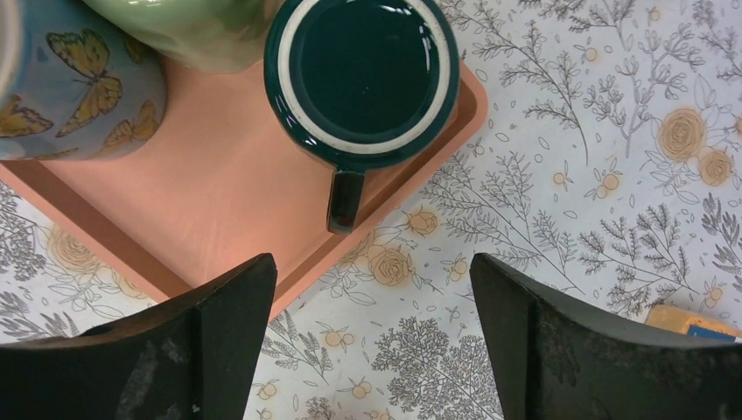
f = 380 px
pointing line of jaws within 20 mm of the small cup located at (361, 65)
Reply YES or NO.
NO.
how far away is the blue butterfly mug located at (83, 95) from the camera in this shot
Close to 151 mm.
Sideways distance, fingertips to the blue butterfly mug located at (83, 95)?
For the blue butterfly mug located at (83, 95): 117 mm left.
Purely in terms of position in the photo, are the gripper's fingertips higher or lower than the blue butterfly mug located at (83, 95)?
In the photo, the gripper's fingertips appear lower than the blue butterfly mug located at (83, 95).
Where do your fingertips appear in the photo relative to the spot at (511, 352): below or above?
The fingertips appear above the spot at (511, 352) in the photo.
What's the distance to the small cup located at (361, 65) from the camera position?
About 152 mm from the camera.
